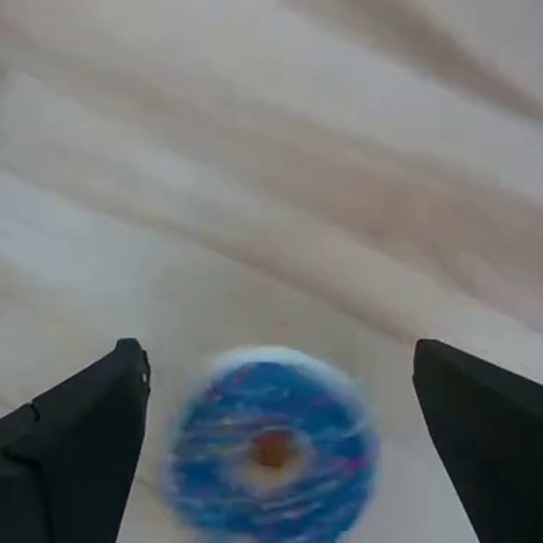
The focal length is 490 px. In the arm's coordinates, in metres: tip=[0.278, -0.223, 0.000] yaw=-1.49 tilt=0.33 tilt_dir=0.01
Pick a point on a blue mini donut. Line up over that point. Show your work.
Blue mini donut: pixel (270, 444)
Where the gripper would land: (281, 352)
Gap right in the image ≈ -0.003 m
Gap up in the image ≈ -0.017 m
Image right, in the arm's axes = (cos(yaw), sin(yaw)) = (cos(-1.49), sin(-1.49)) = (0.081, -0.997)
Image up, in the arm's axes = (-sin(yaw), cos(yaw)) = (0.997, 0.081)
Move = gap right × image right + gap up × image up = -0.003 × (0.081, -0.997) + (-0.017) × (0.997, 0.081) = (-0.017, 0.002) m
New position = tip + move = (0.278, -0.223) + (-0.017, 0.002) = (0.261, -0.221) m
Length of the move = √((-0.017)² + 0.002²) = 0.017 m
Lined up already (within 0.02 m)? 0.017 < 0.02, so yes
